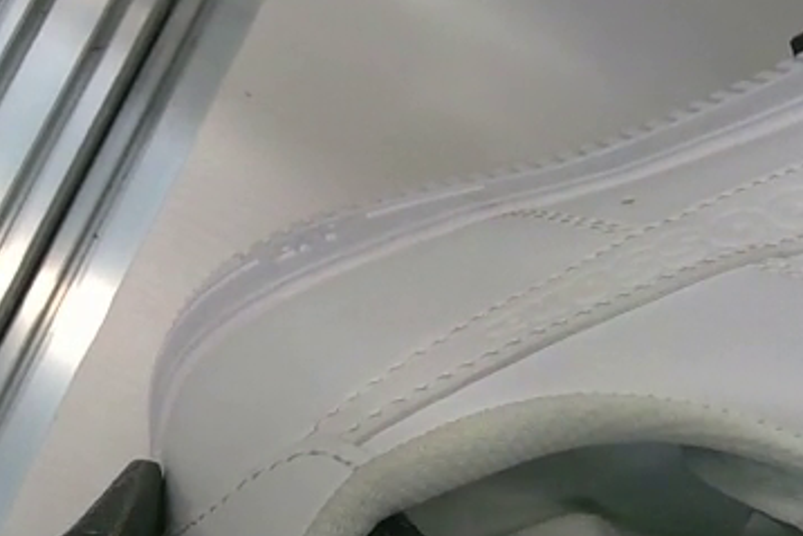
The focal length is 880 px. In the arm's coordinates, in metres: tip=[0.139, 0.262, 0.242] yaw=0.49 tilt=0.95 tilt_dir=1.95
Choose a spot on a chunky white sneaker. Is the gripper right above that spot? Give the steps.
Chunky white sneaker: pixel (725, 308)
Where the gripper would land: (251, 489)
Offset right in the image ~ 0.060 m
Offset up in the image ~ 0.027 m
Image right, in the arm's axes = (cos(yaw), sin(yaw)) = (cos(0.49), sin(0.49)) = (0.882, 0.471)
Image up, in the arm's axes = (-sin(yaw), cos(yaw)) = (-0.471, 0.882)
Move = offset right * image right + offset up * image up = 0.060 * (0.882, 0.471) + 0.027 * (-0.471, 0.882) = (0.040, 0.052) m
Goal = tip + move = (0.139, 0.262) + (0.040, 0.052) = (0.179, 0.314) m
Distance to move = sqrt(0.040**2 + 0.052**2) = 0.066 m
Lined up (within 0.02 m)? 0.066 >= 0.02, so no
